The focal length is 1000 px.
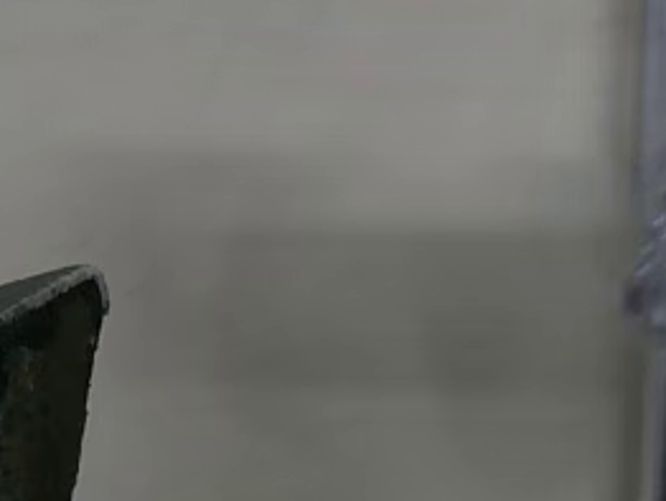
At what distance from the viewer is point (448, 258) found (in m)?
0.131

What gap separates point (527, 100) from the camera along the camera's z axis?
13.6 cm

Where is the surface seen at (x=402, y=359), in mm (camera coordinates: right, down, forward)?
(9, 14, 127)

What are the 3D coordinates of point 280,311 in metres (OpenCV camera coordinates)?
(-0.007, 0.008, 0.129)

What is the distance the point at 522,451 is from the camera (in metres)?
0.123

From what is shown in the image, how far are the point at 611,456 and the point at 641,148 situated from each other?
0.134 feet

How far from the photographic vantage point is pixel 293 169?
0.136 meters

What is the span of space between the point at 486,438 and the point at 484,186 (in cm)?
3.3

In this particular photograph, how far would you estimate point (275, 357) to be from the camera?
0.127m

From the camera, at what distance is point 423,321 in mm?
129

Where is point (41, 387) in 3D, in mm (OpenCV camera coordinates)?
(-24, 11, 83)

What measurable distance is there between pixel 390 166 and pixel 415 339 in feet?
0.079

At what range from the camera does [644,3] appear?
13.8 cm

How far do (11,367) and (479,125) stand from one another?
0.258 ft

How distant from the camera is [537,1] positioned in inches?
5.53

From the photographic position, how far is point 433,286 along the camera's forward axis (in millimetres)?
130
